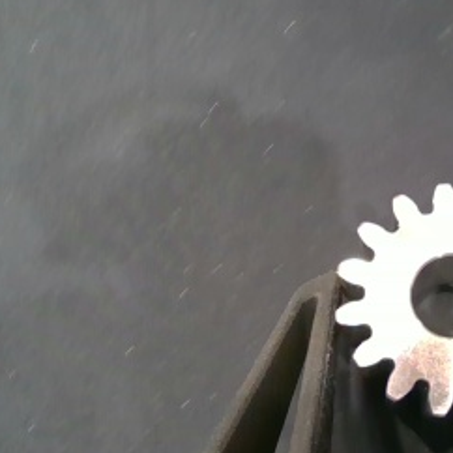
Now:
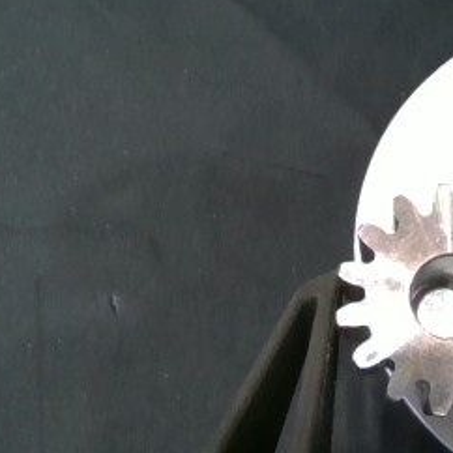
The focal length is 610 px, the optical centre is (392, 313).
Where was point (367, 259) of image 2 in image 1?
on the gripper
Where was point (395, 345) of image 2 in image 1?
moved
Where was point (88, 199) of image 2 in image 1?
out of view
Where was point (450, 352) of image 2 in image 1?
moved
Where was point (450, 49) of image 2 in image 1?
out of view
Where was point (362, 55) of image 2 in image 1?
out of view
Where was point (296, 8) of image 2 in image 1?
out of view
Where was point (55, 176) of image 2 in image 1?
out of view
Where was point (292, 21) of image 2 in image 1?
out of view
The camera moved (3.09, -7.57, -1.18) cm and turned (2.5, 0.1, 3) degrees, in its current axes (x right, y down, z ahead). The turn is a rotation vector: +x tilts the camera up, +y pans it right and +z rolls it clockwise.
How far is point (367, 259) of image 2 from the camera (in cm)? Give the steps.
Same point in image 1: it moves with the camera, so can't triangulate
Depth by eye ≈ 11.7 cm
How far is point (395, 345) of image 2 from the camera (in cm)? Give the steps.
Same point in image 1: it moved, so can't triangulate
Depth by eye ≈ 10.3 cm
